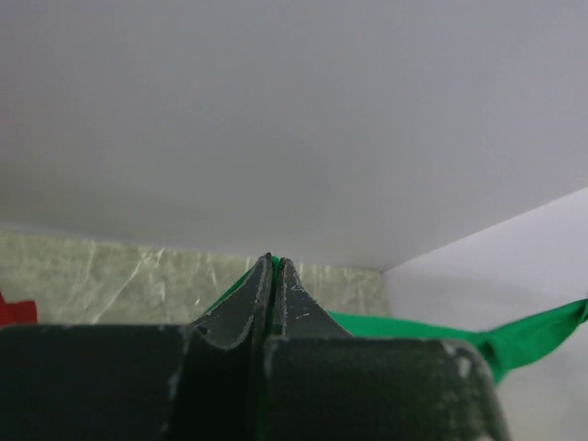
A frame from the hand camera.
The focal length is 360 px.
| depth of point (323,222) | 67 centimeters. |
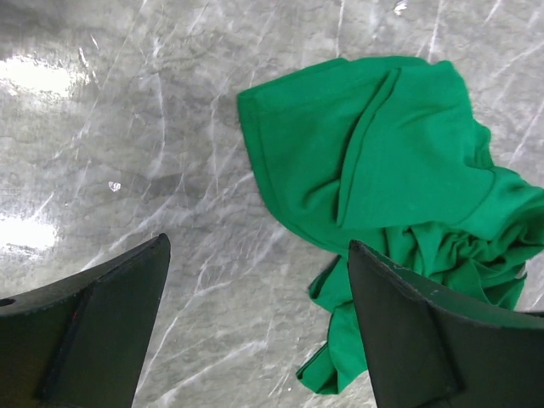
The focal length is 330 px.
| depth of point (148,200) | 22 centimeters. |
